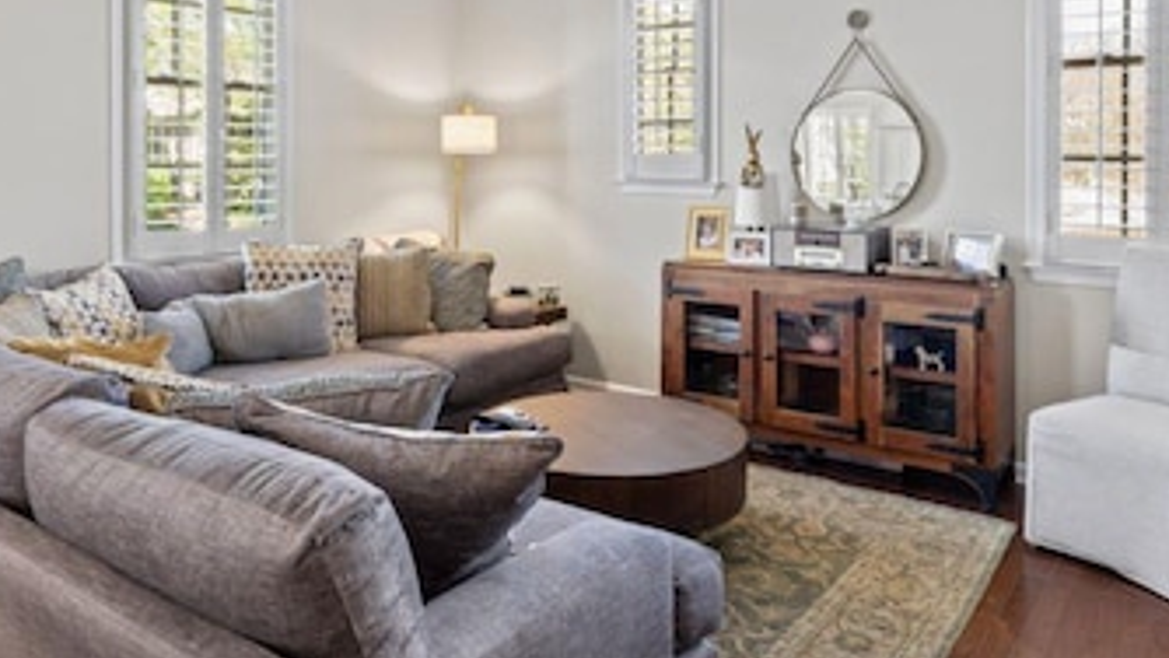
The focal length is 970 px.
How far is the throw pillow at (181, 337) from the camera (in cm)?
389.8
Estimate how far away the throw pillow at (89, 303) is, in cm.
368.7
